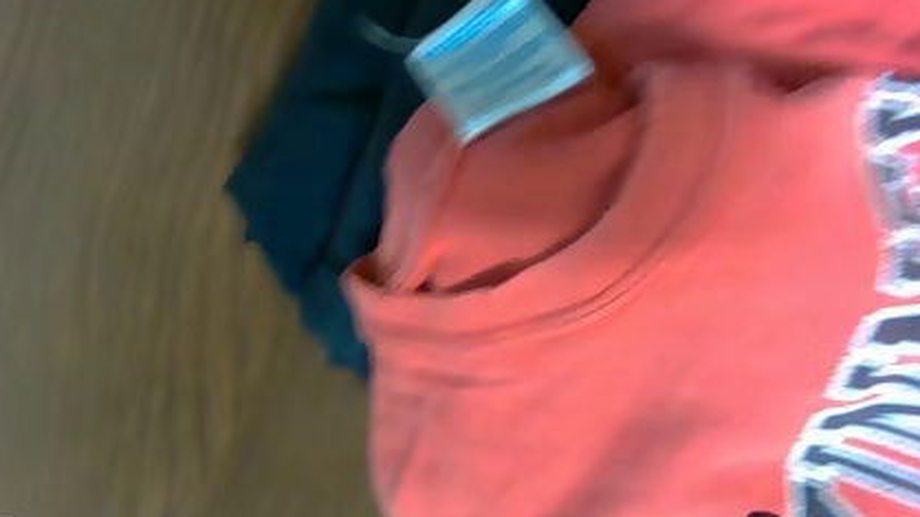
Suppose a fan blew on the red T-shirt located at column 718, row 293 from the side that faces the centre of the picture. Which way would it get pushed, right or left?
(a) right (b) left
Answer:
a
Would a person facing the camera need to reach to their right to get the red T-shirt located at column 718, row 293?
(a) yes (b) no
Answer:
b
